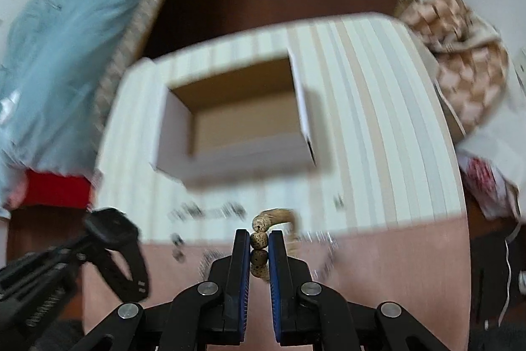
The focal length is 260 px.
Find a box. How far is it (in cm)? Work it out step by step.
Pixel: (238, 121)
Edges: (219, 73), (235, 177)
Size in pixels = √((235 − 219)² + (177 − 73)²) = 105 px
Real size ≈ 14.1 cm
Depth = focal length × real size / size in pixels = 260 × 14.1 / 105 = 34.9 cm
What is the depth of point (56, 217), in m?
1.050
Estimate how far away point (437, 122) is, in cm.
27.0
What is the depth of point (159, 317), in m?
0.064
